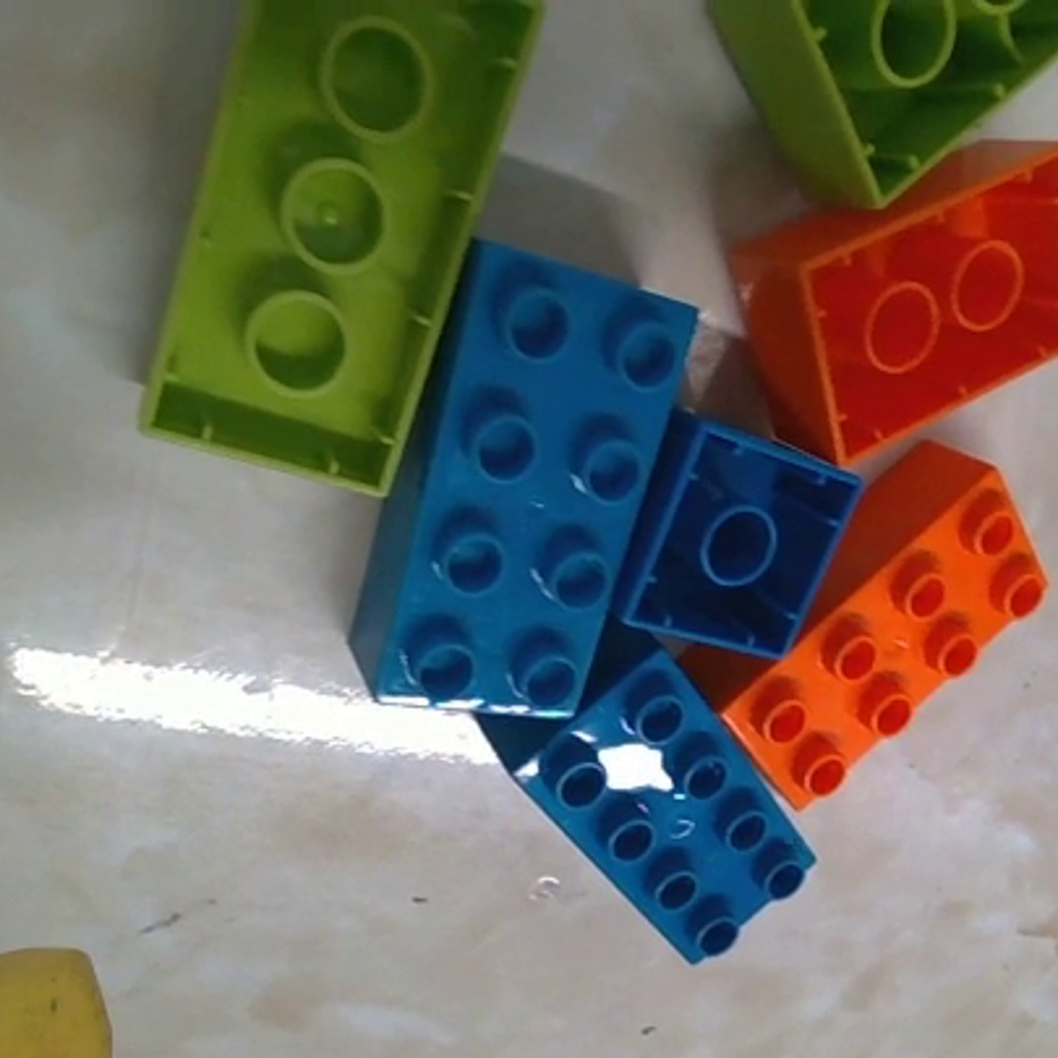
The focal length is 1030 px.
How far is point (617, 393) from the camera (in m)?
0.14
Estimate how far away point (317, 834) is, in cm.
17.2
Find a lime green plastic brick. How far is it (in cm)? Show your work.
Pixel: (369, 105)
Edge pixels: (201, 178), (464, 249)
Size in pixels = √((464 − 201)² + (249 − 178)²) = 272 px
True size ≈ 3.1 cm
Distance = focal length × true size ÷ size in pixels = 1030 × 3.1 ÷ 272 = 11.7 cm
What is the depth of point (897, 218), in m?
0.14
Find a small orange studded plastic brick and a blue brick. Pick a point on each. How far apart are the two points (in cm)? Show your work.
Small orange studded plastic brick: pixel (936, 573), depth ≈ 17.3 cm
Blue brick: pixel (560, 367), depth ≈ 13.5 cm
Gap in the image plane ≈ 6.6 cm
Depth gap = 17.3 − 13.5 = 3.8 cm
Distance = √(gap in the image plane² + depth gap²) = √(6.6² + 3.8²) = 7.6 cm
